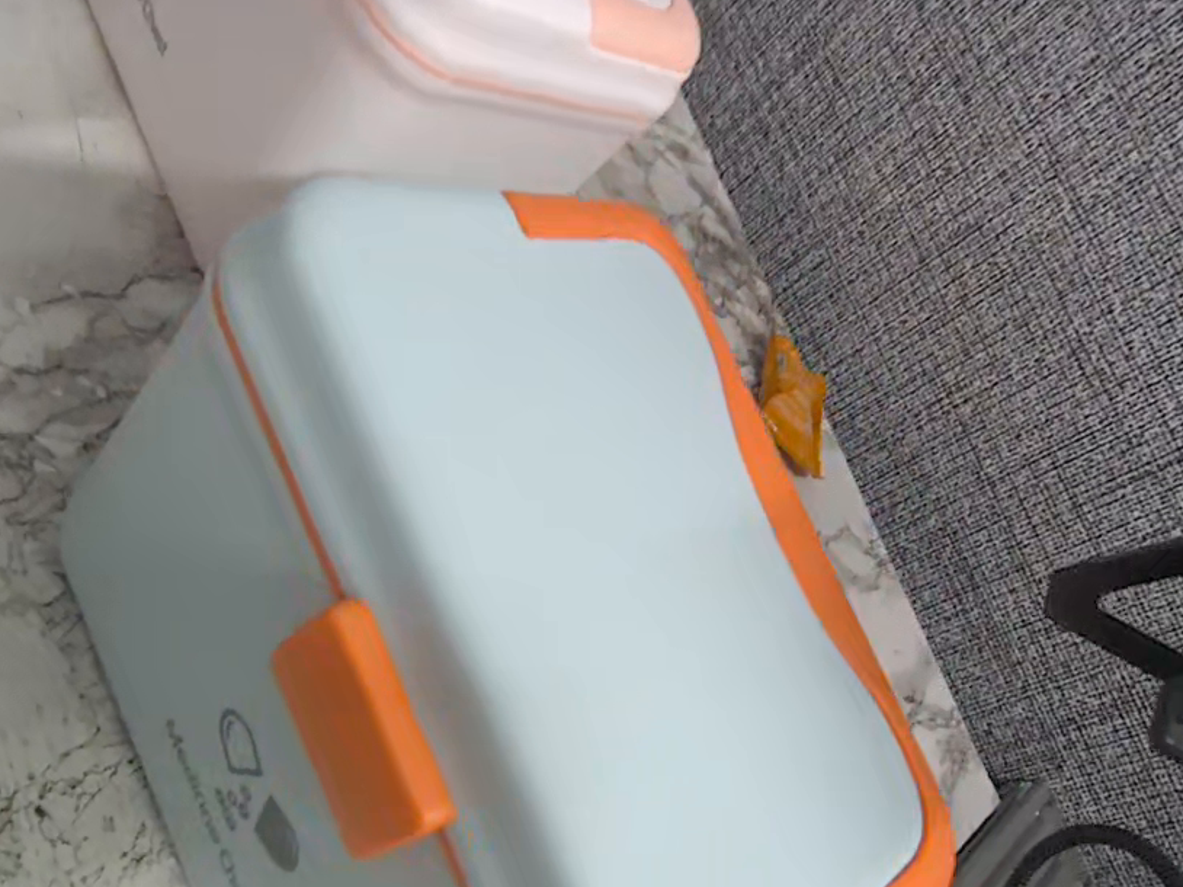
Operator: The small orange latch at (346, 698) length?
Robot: 1.7 inches
